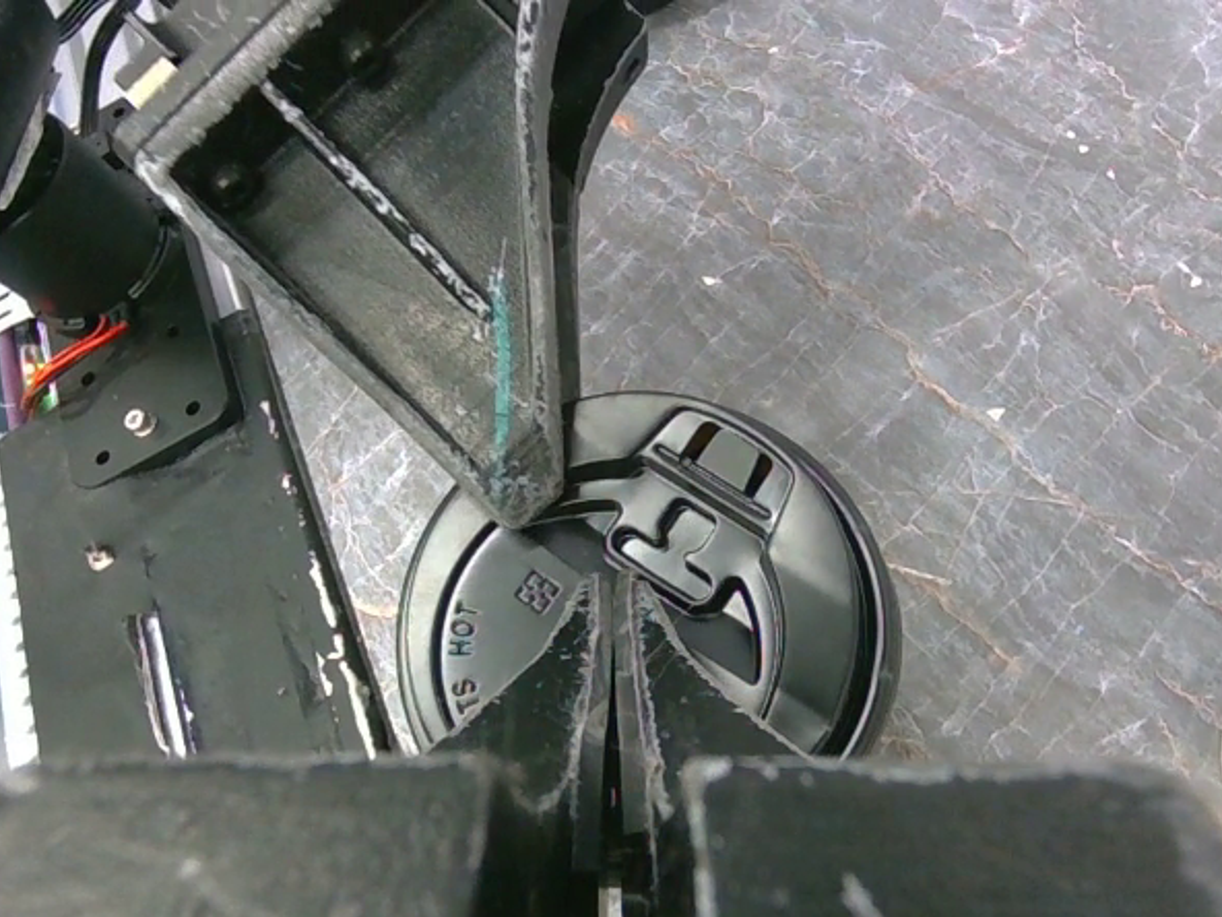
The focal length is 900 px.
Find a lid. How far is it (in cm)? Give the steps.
Position in the image: (698, 507)
Edge pixels: (411, 566), (888, 578)
Span in the image = √((888 − 411)² + (578 − 566)²) = 477 px
Real span ≈ 8.5 cm
Distance from the camera = focal length × real span ÷ span in the image = 900 × 8.5 ÷ 477 = 16.0 cm
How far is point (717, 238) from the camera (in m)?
0.32
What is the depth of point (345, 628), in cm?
30.1
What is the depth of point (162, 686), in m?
0.30
